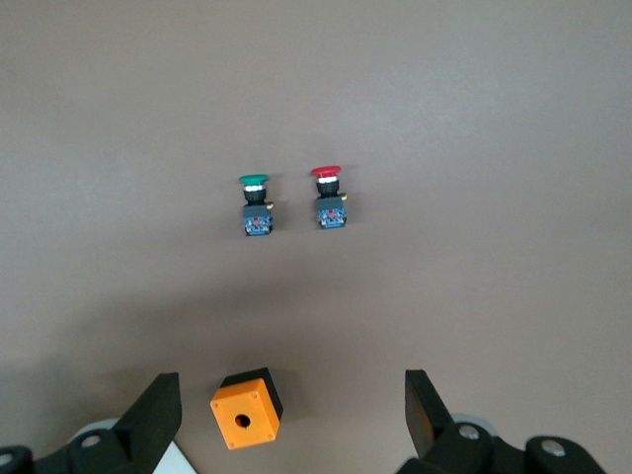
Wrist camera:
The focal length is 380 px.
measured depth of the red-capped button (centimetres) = 48
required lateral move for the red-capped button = right
